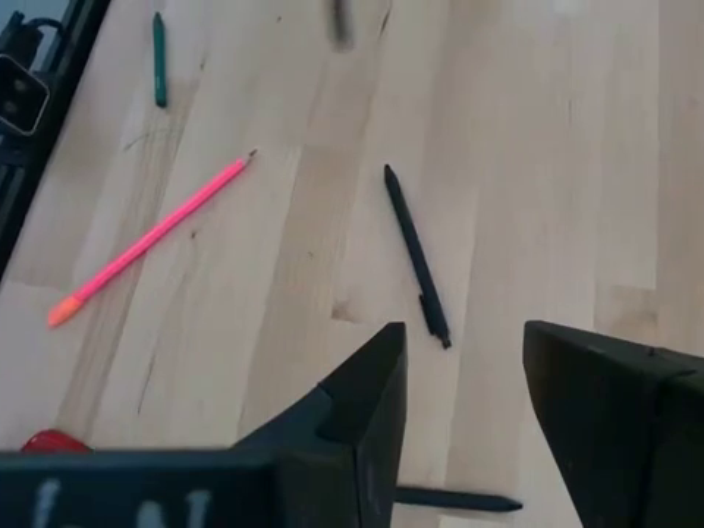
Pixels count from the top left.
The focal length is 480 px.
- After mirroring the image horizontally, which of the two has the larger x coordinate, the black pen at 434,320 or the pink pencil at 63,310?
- The pink pencil
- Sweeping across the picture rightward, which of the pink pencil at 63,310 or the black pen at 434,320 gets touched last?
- The black pen
